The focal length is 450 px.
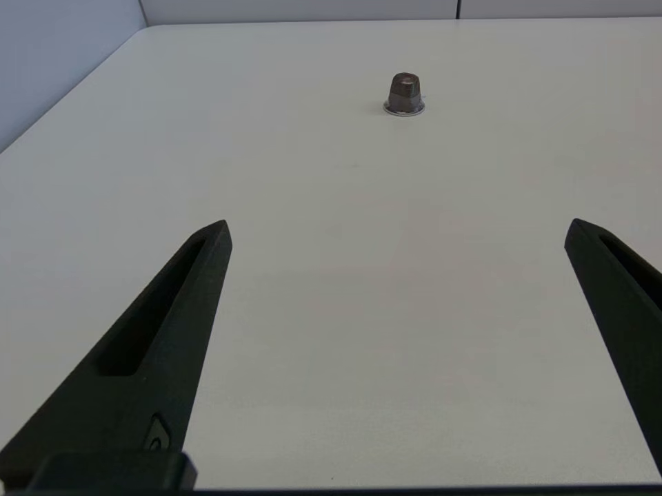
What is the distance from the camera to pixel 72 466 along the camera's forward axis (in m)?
0.059

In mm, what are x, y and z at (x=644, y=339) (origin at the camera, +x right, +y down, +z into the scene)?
(61, 18, 80)

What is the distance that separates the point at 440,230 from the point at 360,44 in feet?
1.117

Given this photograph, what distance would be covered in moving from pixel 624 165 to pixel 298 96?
0.282m

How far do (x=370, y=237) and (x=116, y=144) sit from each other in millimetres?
240

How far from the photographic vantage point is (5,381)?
21.6 cm

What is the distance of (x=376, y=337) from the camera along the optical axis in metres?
0.215

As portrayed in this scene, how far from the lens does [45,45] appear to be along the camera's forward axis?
1.472 ft

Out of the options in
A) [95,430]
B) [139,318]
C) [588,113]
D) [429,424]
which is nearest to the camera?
[95,430]

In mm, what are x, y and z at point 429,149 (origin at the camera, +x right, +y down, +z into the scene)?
(76, -76, 338)

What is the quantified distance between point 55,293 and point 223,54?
0.363 m

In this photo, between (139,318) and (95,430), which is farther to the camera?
(139,318)

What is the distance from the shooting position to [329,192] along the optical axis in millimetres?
307

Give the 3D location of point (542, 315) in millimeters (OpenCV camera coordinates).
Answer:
(107, 34, 215)

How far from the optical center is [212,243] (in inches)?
4.35

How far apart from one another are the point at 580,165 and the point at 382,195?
0.489 feet

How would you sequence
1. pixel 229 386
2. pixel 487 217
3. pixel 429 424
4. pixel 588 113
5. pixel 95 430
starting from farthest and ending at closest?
1. pixel 588 113
2. pixel 487 217
3. pixel 229 386
4. pixel 429 424
5. pixel 95 430

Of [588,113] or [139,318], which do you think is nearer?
[139,318]

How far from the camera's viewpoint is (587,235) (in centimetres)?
10.4

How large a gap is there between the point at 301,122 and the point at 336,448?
0.284m

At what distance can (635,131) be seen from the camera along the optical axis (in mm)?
337

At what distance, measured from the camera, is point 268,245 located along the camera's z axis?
0.272 meters

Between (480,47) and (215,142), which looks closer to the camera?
(215,142)
